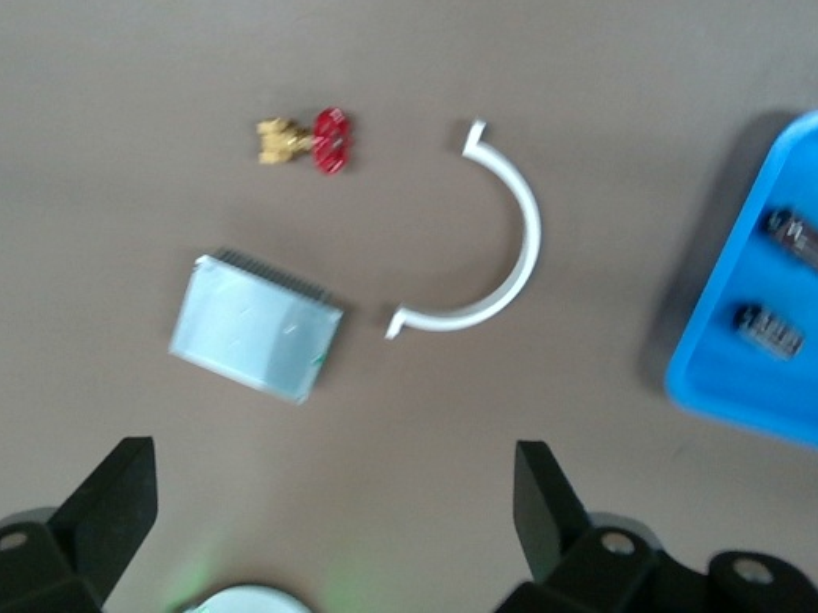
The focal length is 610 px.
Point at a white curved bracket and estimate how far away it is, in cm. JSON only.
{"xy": [482, 153], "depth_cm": 48.4}
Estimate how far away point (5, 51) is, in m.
0.52
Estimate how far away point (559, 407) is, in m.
0.57
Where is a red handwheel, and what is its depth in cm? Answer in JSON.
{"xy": [331, 132], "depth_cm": 47.7}
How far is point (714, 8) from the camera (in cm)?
45.9
